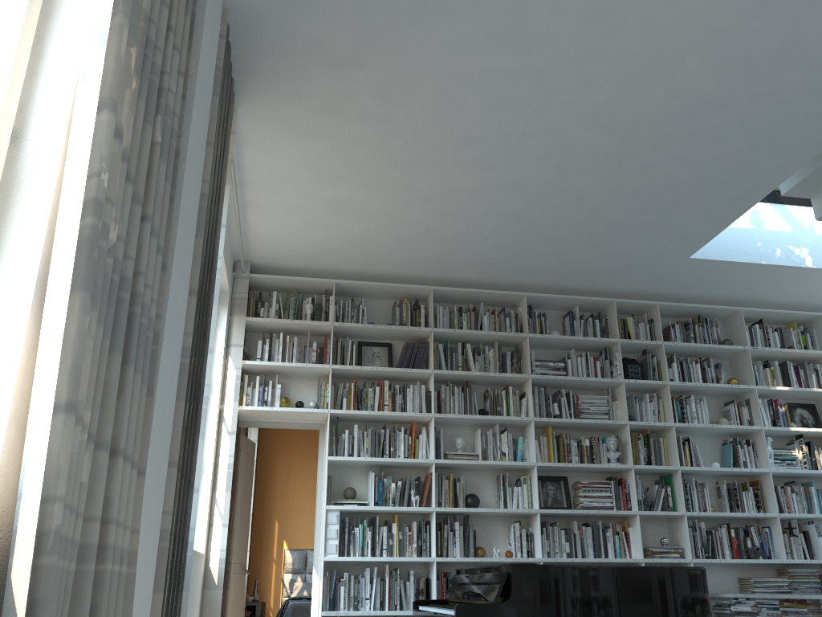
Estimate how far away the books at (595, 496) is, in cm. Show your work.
Edges: (574, 495), (613, 495)
Actual size ≈ 32.7 cm
Apparent size = 613 - 574 = 39 px
Focal length ≈ 710 px
Distance = focal length × actual size / apparent size = 710 × 32.7 / 39 = 595.3 cm
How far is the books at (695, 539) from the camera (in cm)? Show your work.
Edges: (691, 519), (699, 558)
Actual size ≈ 33.0 cm
Apparent size = √((699 - 691)² + (558 - 519)²) = 40 px
Distance = focal length × actual size / apparent size = 710 × 33.0 / 40 = 585.8 cm
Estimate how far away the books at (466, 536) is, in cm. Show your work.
Edges: (465, 515), (466, 557)
Actual size ≈ 32.9 cm
Apparent size = √((466 - 465)² + (557 - 515)²) = 42 px
Distance = focal length × actual size / apparent size = 710 × 32.9 / 42 = 556.2 cm
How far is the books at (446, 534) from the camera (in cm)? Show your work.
Edges: (446, 516), (446, 557)
Actual size ≈ 31.9 cm
Apparent size = 557 - 516 = 41 px
Distance = focal length × actual size / apparent size = 710 × 31.9 / 41 = 552.4 cm
